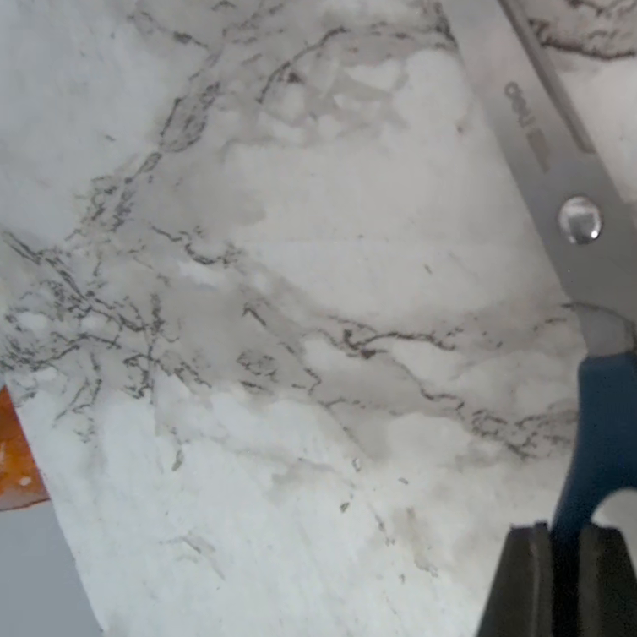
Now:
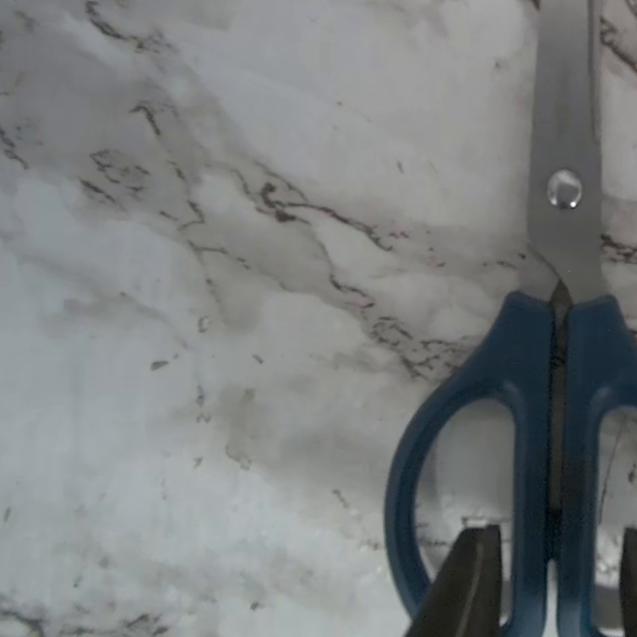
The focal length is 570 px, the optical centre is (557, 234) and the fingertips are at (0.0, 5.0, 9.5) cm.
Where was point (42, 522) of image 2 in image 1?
out of view
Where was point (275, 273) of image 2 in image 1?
[383, 404]
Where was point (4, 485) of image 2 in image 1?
[300, 622]
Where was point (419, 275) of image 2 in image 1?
[487, 362]
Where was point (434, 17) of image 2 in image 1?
[391, 115]
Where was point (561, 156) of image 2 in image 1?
[558, 187]
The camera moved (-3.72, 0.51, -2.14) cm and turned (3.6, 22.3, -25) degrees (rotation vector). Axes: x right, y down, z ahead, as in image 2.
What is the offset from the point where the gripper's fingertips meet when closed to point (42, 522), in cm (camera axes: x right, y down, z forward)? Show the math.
Match in image 1: out of view, so can't triangulate
Depth ~ 13.1 cm
Right of the camera ~ -11.9 cm
Down from the camera ~ 6.2 cm
From the fingertips = (right, down, depth) - fingertips = (-11.9, 6.2, 13.1) - (0.0, 5.0, 9.5) = (-11.9, 1.2, 3.6) cm
Between the fingers? no
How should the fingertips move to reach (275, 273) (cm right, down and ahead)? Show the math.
Match in image 1: (383, 404)
Lens distortion: small
Without the rotation = (383, 404) rotated by (-3.6, -22.3, 25) degrees = (2, 321)
Shift in x = 2 - 275 = -273 px
Pixels from centre = 2 - 557 = -555 px
Depth = (focal length * move right - pixels from centre * move ahead) / shift = (570 * (-3.72) - (-555) * (-2.14)) / (-273) = (-2120.4 - 1187.7) / (-273) = -3308.1 / (-273) = 12.1 cm
Right of the camera = (x - centre x) * depth / focal length = (275 - 557) * 12.1 / 570 = -6.0 cm
Down from the camera = (y - centre y) * depth / focal length = (273 - 234) * 12.1 / 570 = 0.8 cm
From the fingertips = (right, down, depth) - fingertips = (-6.0, 0.8, 12.1) - (0.0, 5.0, 9.5) = (-6.0, -4.2, 2.6) cm
Between the fingers? no
